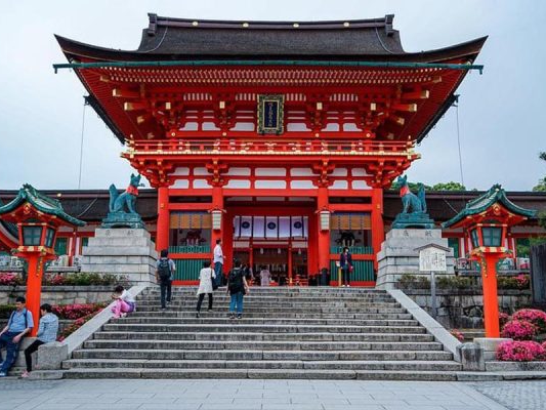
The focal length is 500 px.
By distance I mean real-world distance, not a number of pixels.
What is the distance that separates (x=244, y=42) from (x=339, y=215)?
11.2 m

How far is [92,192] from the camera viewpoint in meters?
27.1

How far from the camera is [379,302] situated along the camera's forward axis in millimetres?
15239

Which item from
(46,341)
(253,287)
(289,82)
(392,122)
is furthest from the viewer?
(392,122)

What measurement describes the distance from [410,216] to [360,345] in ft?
25.0

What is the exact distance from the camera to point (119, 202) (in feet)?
60.0

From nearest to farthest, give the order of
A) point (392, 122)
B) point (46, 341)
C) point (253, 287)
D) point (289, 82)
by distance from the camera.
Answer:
point (46, 341) < point (253, 287) < point (289, 82) < point (392, 122)

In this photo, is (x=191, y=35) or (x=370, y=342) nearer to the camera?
(x=370, y=342)

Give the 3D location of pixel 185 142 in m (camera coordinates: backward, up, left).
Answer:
(-21.46, 2.67, 3.75)

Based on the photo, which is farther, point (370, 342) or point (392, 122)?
point (392, 122)

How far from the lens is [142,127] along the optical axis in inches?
1002

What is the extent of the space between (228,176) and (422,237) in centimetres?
884

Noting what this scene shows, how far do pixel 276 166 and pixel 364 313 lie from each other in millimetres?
9557

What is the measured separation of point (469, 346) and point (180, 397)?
6162 mm

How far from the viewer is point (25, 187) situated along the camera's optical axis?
37.6 ft

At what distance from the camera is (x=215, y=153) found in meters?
20.9

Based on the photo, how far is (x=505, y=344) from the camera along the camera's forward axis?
11.0 m

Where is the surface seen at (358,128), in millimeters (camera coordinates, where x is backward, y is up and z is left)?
(-22828, 3480, -3873)

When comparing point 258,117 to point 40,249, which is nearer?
point 40,249

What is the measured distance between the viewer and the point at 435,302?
1555cm

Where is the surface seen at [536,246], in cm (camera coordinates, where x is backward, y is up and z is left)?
(-1538, -127, -804)

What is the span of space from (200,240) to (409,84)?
11.5 m

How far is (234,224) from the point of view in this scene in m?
24.7
